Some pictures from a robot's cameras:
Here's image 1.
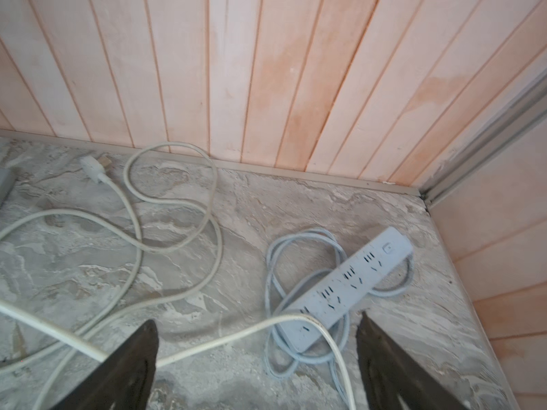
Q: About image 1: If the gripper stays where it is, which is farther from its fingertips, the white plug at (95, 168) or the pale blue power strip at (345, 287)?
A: the white plug
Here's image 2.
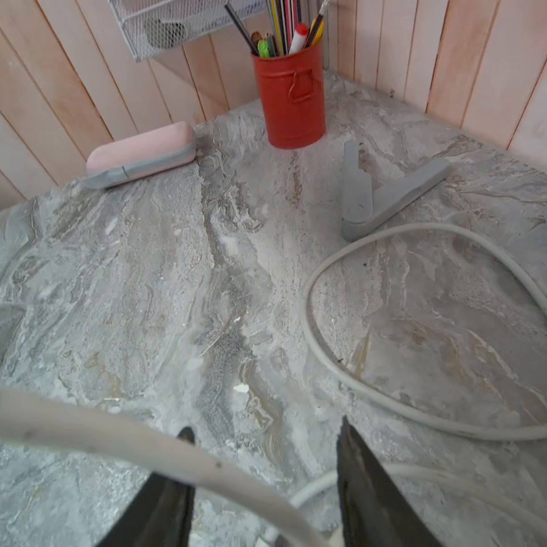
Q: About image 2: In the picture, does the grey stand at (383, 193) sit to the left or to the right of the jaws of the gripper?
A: right
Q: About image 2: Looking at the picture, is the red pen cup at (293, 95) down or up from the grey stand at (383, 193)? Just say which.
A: up
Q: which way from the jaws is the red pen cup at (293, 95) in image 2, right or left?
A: right
